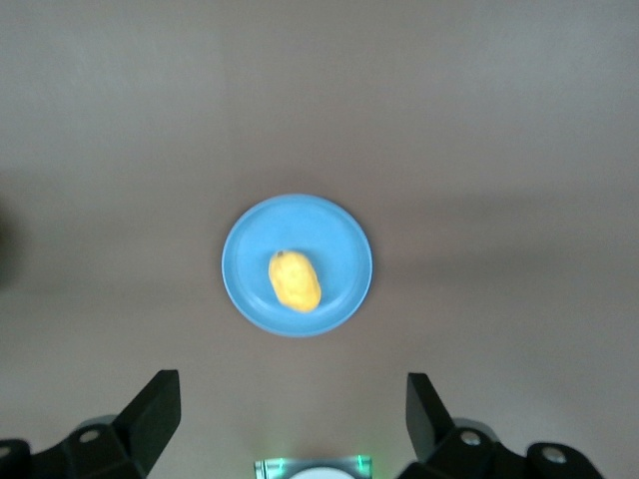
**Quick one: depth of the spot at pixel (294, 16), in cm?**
44.3 centimetres

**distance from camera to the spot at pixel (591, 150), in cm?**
48.9 centimetres

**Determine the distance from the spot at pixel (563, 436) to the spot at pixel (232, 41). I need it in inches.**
29.6 inches

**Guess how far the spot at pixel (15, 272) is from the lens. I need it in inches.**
20.7 inches

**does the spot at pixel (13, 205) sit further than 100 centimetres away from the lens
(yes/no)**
no

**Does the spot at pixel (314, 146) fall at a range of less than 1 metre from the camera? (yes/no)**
yes

